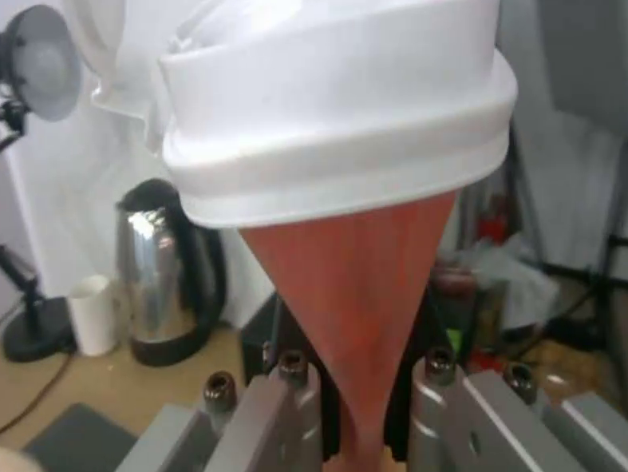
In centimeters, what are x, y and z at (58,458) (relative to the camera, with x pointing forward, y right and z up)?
(54.2, -36.4, -23.7)

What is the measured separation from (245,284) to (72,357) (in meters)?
0.34

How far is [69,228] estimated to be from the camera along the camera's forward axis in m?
1.03

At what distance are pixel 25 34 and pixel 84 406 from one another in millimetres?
418

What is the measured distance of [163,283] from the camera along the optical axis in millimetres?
651

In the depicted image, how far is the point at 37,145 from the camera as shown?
3.208ft

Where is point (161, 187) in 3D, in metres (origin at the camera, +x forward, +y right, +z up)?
(0.657, -0.259, 0.062)

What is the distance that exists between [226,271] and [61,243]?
0.64 metres

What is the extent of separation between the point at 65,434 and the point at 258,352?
317mm

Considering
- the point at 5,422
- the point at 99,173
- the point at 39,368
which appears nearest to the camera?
the point at 5,422

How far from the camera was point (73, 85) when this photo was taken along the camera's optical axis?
0.59 m

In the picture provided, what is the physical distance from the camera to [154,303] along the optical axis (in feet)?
2.18

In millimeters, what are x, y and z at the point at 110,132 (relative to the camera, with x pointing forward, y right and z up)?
(841, -444, 169)

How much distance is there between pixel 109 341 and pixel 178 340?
0.14 metres

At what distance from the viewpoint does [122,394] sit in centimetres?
63.3

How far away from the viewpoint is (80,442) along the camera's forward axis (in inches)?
22.13

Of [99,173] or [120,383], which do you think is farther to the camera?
[99,173]

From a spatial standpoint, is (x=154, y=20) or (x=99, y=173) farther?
(x=99, y=173)

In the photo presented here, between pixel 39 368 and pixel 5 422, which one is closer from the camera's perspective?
pixel 5 422

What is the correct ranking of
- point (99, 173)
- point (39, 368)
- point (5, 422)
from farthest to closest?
point (99, 173)
point (39, 368)
point (5, 422)

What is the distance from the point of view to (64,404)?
2.036 ft

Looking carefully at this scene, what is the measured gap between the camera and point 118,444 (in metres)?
0.55

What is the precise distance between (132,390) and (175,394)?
7.7 cm
